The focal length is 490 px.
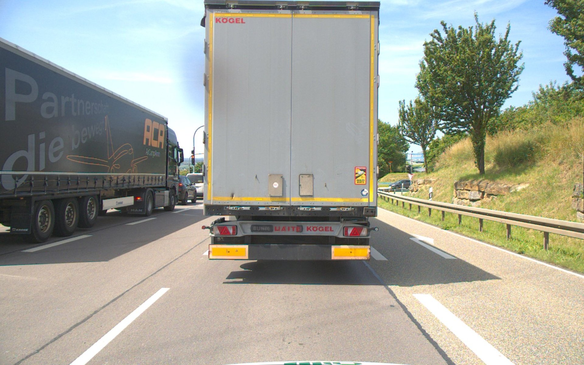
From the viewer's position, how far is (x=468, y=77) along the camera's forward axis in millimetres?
22358

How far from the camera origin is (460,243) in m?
12.6

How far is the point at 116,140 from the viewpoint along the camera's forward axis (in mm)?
15567

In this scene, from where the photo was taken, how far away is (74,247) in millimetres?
10806

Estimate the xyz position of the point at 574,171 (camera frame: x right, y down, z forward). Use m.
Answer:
(10.23, -0.30, 18.12)

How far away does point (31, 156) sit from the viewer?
409 inches

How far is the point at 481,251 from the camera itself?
11259 millimetres

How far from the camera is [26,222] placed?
10.6 m

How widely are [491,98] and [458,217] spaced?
5183 millimetres

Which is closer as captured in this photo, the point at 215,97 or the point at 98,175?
the point at 215,97

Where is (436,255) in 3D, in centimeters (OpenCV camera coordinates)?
(293, 153, 1033)

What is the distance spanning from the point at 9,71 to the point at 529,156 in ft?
68.1

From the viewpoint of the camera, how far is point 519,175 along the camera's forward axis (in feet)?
69.2

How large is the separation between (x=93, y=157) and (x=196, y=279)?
784cm

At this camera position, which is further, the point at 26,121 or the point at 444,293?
the point at 26,121

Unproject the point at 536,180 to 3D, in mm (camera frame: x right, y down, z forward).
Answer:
(9621, 41, 19695)

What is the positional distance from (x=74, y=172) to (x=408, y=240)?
875cm

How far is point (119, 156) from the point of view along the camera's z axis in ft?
51.8

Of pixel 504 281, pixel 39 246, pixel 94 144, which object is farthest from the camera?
pixel 94 144

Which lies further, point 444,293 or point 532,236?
point 532,236

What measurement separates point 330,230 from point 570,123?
1743 cm

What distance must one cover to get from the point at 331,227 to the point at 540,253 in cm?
574

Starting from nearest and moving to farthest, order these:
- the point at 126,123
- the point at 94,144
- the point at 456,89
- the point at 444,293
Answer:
the point at 444,293 → the point at 94,144 → the point at 126,123 → the point at 456,89
